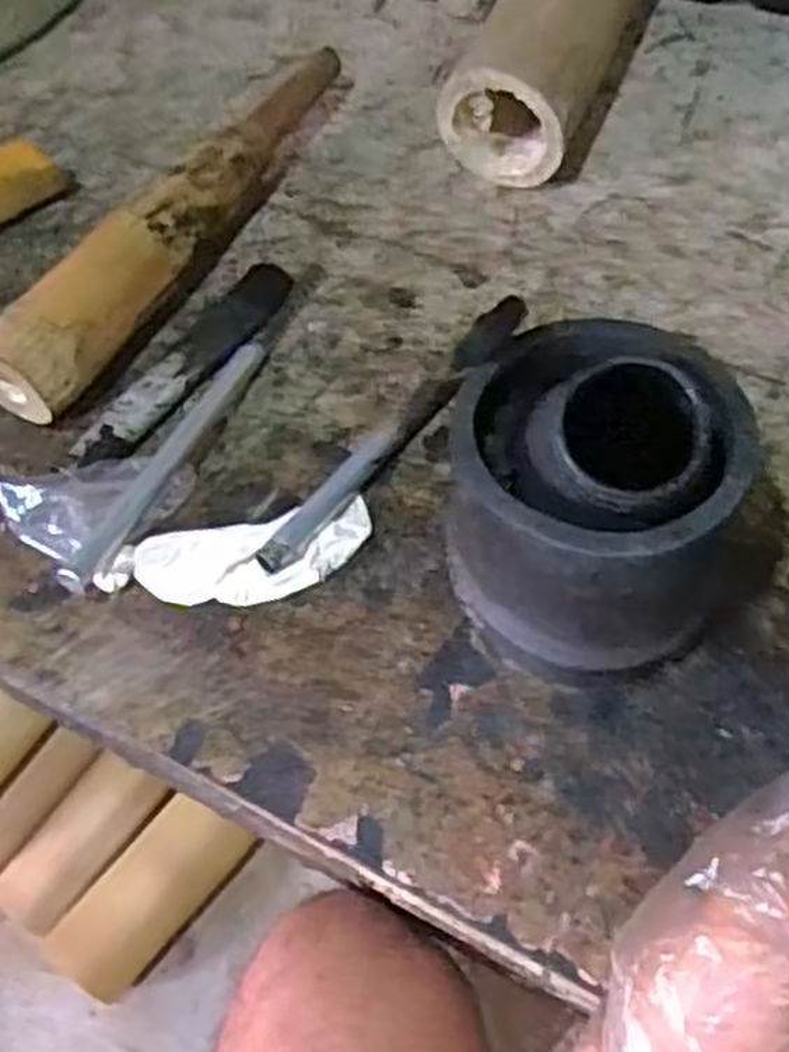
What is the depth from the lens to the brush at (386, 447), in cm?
48.4
